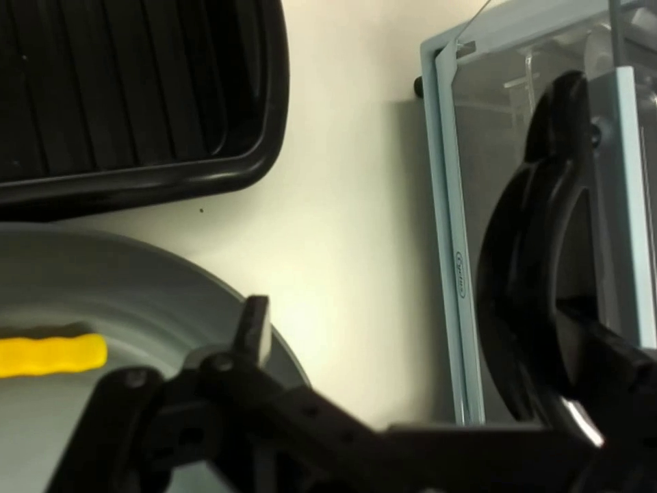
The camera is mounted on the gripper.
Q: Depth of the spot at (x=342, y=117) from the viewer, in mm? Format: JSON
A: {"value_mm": 299}
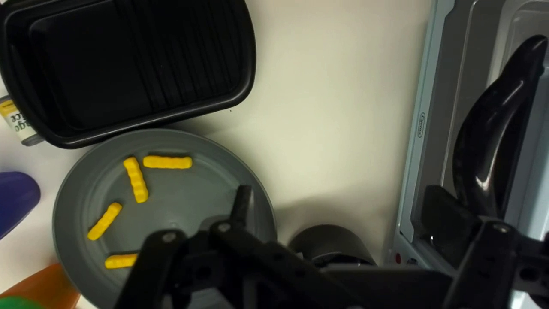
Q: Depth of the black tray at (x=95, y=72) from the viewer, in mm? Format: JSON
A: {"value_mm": 351}
